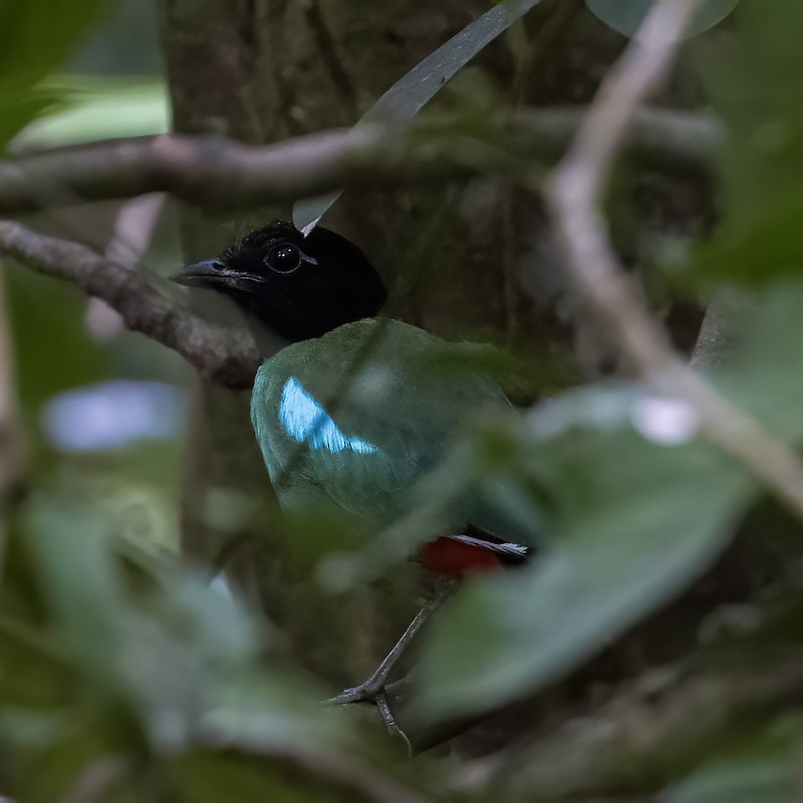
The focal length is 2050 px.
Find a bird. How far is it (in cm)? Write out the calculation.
Position in the image: (360, 409)
Edge pixels: (263, 228), (455, 581)
Size in pixels = √((455 − 263)² + (581 − 228)²) = 402 px
Real size ≈ 12.2 cm
Depth = focal length × real size / size in pixels = 2050 × 12.2 / 402 = 62.2 cm
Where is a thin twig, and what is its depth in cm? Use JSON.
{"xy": [318, 162], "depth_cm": 55.2}
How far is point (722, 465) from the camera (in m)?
0.323
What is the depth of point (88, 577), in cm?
40.1
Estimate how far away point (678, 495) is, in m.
0.324
